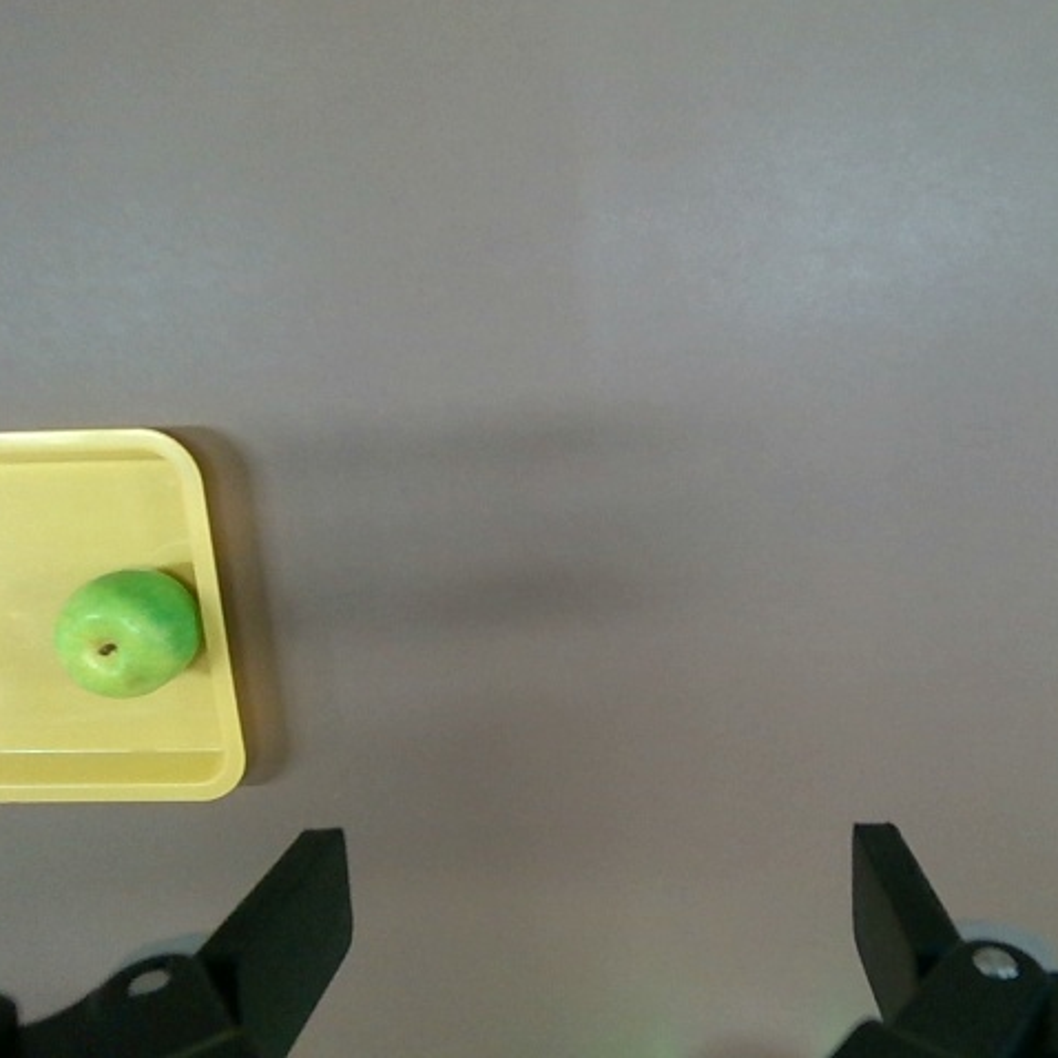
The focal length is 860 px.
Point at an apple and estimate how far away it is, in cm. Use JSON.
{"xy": [129, 627], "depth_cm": 52.9}
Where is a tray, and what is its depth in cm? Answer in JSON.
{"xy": [49, 510], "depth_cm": 57.7}
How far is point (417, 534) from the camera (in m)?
0.579
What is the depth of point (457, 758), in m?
0.620
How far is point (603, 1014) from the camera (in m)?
0.670
